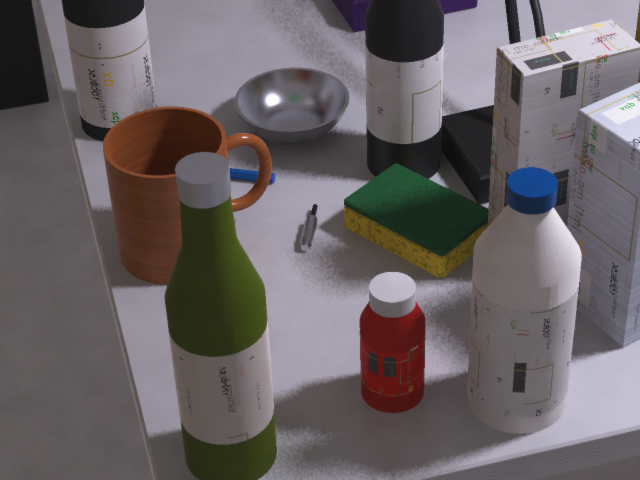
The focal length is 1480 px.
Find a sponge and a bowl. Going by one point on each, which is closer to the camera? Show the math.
Sponge: pixel (416, 219), depth ~ 110.7 cm
Bowl: pixel (292, 104), depth ~ 127.1 cm
Comparison: 110.7 < 127.1
Closer to the camera: sponge
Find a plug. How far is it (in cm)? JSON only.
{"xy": [309, 229], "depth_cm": 113.1}
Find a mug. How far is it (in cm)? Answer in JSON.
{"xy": [157, 195], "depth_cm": 104.7}
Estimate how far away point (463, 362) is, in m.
1.027
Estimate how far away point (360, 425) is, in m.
0.984
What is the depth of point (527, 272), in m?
0.892
